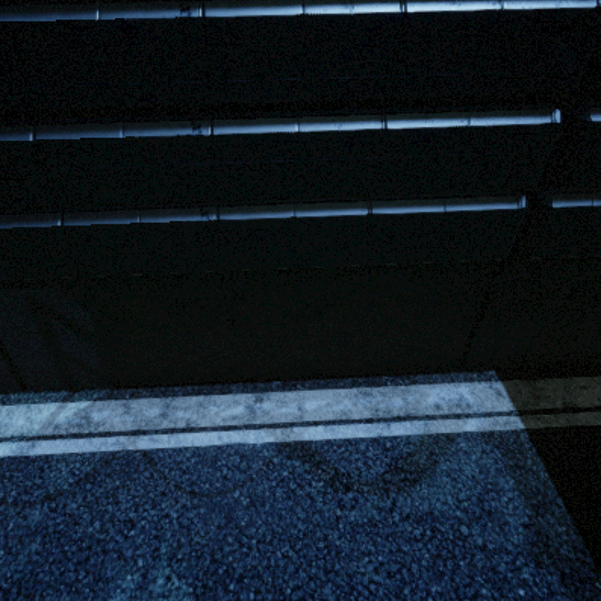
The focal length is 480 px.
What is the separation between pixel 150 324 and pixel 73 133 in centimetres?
269

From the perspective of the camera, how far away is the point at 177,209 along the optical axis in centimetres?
454

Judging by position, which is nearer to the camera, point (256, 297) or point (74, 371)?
point (256, 297)

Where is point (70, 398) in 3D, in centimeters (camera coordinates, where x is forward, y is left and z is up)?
(661, 314, -132)

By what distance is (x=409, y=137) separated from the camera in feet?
13.8

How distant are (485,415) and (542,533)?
54.7 inches

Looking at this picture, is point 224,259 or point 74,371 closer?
point 224,259

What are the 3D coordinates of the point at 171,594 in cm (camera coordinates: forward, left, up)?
(526, 132, -289)

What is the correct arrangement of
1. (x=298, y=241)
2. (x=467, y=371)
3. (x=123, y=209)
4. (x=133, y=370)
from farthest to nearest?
(x=467, y=371) > (x=133, y=370) > (x=298, y=241) > (x=123, y=209)

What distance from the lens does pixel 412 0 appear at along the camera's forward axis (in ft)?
11.2

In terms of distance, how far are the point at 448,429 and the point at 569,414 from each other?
5.43ft

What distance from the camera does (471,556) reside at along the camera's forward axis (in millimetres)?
5736

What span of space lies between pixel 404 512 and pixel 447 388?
6.06 feet

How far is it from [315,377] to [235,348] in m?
1.34

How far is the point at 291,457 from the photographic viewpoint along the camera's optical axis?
6.30 metres

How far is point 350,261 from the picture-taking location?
5.20 meters

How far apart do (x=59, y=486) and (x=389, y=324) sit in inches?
174

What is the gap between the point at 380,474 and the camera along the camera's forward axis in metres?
6.25

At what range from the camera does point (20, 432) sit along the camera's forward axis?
6245mm

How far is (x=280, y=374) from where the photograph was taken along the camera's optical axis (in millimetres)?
6900

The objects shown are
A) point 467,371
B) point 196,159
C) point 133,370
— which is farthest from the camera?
point 467,371

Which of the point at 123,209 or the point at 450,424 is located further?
the point at 450,424

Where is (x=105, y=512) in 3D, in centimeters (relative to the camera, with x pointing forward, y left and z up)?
(570, 222, -235)
